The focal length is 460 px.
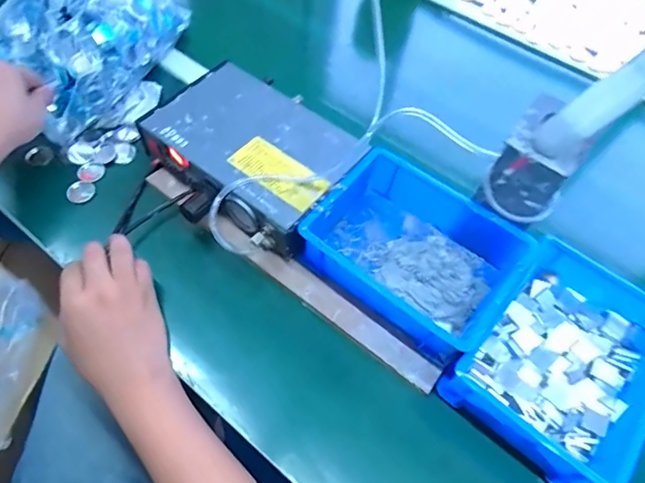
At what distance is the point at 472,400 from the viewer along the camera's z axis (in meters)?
0.432

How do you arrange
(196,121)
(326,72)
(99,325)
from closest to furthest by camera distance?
(99,325), (196,121), (326,72)

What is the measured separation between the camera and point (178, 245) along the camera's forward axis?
0.524 m

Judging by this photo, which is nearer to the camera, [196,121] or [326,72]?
[196,121]

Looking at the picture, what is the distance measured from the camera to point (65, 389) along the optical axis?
552 millimetres

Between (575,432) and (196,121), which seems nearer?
(575,432)

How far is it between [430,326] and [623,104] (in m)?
0.228

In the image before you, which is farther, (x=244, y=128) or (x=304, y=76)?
(x=304, y=76)

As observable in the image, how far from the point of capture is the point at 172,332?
48.3 cm

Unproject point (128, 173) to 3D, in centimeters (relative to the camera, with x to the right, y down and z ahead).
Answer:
(-24.2, -8.5, 54.8)

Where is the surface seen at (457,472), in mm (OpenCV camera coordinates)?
(121, 209, 423)

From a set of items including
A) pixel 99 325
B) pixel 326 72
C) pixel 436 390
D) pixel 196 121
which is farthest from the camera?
pixel 326 72

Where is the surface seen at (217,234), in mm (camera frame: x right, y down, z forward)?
(-110, -8, 467)

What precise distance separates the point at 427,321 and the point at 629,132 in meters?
0.678

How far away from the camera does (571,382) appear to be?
456mm

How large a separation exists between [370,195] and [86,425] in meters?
0.438

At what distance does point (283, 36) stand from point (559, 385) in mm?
2076

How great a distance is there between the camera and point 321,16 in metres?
2.032

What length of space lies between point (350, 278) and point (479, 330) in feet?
0.423

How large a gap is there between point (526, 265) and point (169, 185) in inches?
15.82

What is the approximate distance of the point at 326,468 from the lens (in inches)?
16.94

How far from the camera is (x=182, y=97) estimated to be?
0.536m

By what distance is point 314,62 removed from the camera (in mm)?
2230
